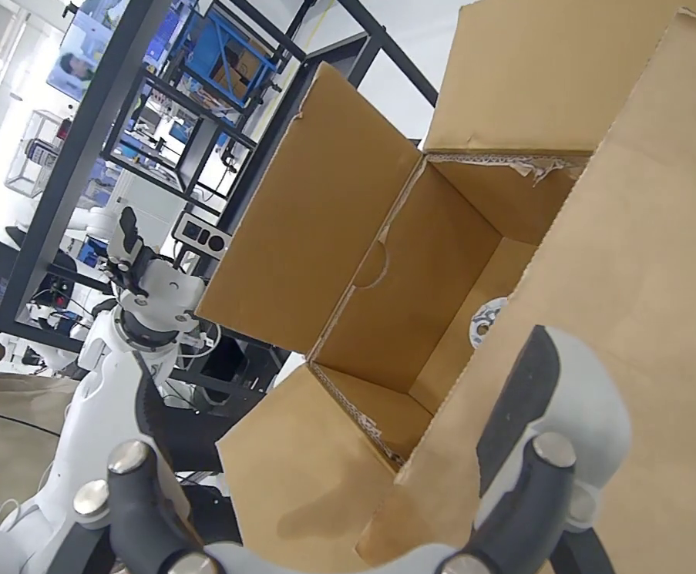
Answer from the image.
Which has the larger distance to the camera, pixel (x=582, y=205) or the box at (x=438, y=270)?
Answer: the box at (x=438, y=270)
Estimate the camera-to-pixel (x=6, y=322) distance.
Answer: 60.0 cm
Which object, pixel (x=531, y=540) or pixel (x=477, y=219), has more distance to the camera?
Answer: pixel (x=477, y=219)
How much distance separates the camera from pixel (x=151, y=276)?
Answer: 34.1 cm
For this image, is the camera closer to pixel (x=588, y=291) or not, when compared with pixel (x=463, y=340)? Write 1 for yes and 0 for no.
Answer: 1
